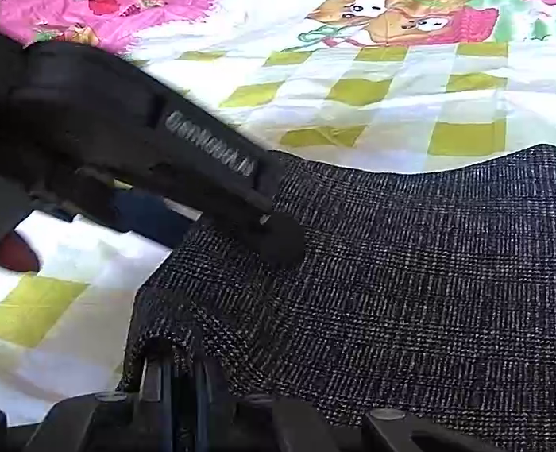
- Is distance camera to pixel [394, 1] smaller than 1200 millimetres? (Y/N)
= Y
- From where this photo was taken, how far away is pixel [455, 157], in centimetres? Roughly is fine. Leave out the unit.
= 39
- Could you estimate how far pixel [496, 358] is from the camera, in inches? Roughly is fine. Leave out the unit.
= 8
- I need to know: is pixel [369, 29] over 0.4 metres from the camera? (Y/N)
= Y
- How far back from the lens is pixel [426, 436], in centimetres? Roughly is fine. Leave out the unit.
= 8
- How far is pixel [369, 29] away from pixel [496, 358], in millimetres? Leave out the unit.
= 596
